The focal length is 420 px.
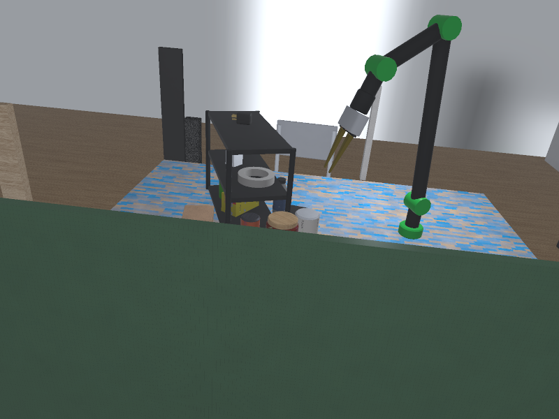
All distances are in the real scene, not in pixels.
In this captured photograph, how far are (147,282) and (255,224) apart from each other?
17.31 inches

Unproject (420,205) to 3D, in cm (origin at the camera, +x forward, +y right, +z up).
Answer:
(133.1, 44.9, 1.2)

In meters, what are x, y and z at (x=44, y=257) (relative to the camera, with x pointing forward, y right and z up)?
(0.749, -0.420, -0.085)

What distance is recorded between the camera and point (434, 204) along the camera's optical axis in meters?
1.652

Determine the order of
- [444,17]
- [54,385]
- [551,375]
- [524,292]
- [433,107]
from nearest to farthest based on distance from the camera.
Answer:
[524,292]
[551,375]
[54,385]
[444,17]
[433,107]

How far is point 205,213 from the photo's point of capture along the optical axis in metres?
1.362

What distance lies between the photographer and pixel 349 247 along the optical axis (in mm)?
676

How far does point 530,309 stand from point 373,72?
0.681m

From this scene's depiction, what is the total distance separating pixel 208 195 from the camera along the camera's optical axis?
5.150 ft

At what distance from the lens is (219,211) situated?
4.687 feet

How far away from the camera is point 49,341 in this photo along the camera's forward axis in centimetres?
84.1

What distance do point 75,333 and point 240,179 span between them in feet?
2.100

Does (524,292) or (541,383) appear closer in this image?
(524,292)

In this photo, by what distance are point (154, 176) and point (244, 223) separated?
27.93 inches

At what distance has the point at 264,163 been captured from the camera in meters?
1.467

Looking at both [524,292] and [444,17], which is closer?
[524,292]

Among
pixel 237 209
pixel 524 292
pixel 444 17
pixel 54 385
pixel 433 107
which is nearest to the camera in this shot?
pixel 524 292

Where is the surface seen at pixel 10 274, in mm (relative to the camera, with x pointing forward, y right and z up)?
(775, -496, -119)

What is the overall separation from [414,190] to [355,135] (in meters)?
0.342

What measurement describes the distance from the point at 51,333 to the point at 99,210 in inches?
12.15

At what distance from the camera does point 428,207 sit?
4.409ft

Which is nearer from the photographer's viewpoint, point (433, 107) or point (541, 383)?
point (541, 383)

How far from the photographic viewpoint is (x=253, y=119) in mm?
1430
